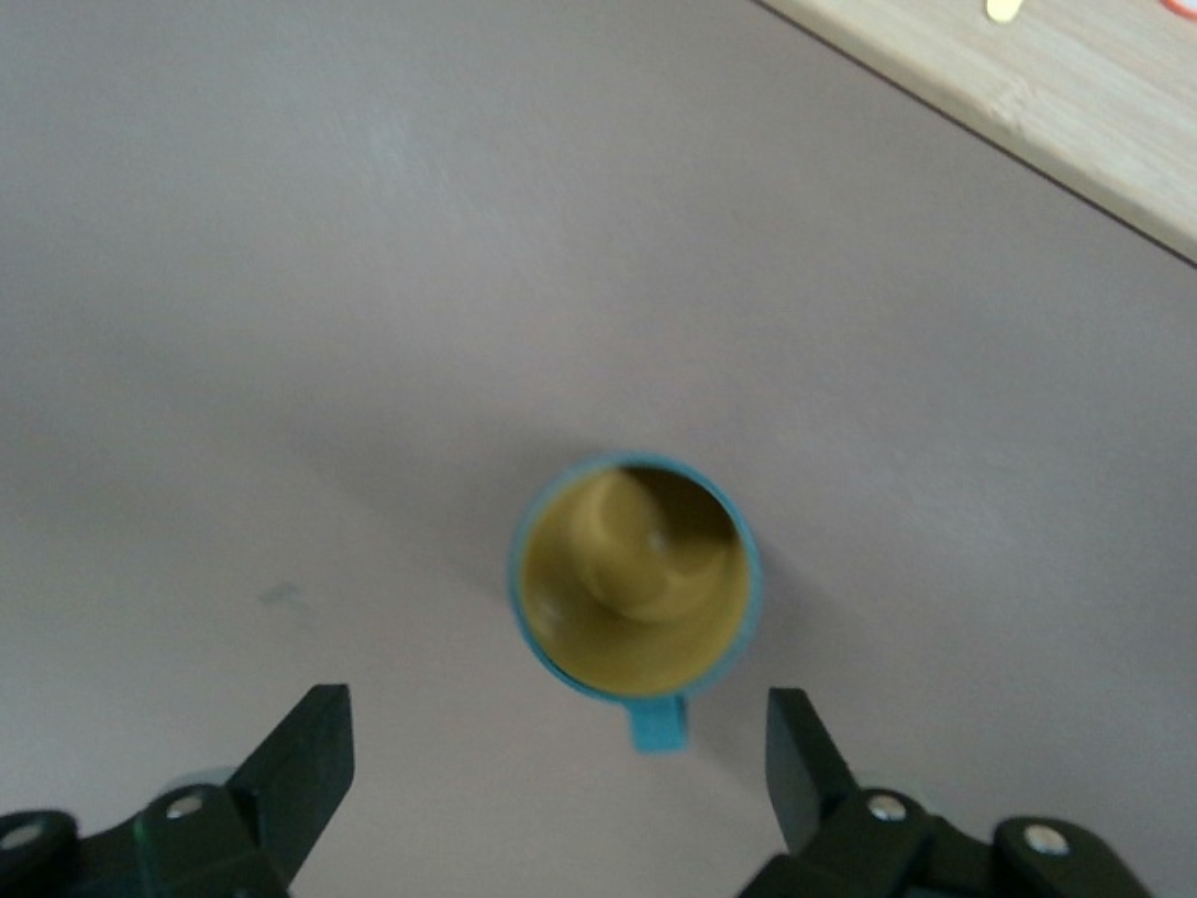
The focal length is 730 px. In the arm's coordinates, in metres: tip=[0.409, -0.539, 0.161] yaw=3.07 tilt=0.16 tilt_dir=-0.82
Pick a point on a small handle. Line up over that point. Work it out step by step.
Small handle: pixel (659, 719)
Where the gripper would land: (627, 601)
Offset right in the image ≈ 0.018 m
Offset up in the image ≈ -0.026 m
Image right, in the arm's axes = (cos(yaw), sin(yaw)) = (cos(3.07), sin(3.07)) = (-0.997, 0.072)
Image up, in the arm's axes = (-sin(yaw), cos(yaw)) = (-0.072, -0.997)
Move = offset right × image right + offset up × image up = 0.018 × (-0.997, 0.072) + (-0.026) × (-0.072, -0.997) = (-0.016, 0.027) m
Goal = tip + move = (0.409, -0.539) + (-0.016, 0.027) = (0.393, -0.512) m
Length of the move = √((-0.016)² + 0.027²) = 0.031 m
Already lined up (within 0.02 m)? 0.031 ≥ 0.02, so no
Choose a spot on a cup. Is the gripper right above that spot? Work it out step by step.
Cup: pixel (633, 565)
Where the gripper would land: (627, 601)
Offset right in the image ≈ 0.002 m
Offset up in the image ≈ 0.016 m
Image right, in the arm's axes = (cos(yaw), sin(yaw)) = (cos(3.07), sin(3.07)) = (-0.997, 0.072)
Image up, in the arm's axes = (-sin(yaw), cos(yaw)) = (-0.072, -0.997)
Move = offset right × image right + offset up × image up = 0.002 × (-0.997, 0.072) + 0.016 × (-0.072, -0.997) = (-0.003, -0.016) m
Goal = tip + move = (0.409, -0.539) + (-0.003, -0.016) = (0.406, -0.555) m
Length of the move = √((-0.003)² + (-0.016)²) = 0.016 m
Lined up (within 0.02 m)? 0.016 < 0.02, so yes
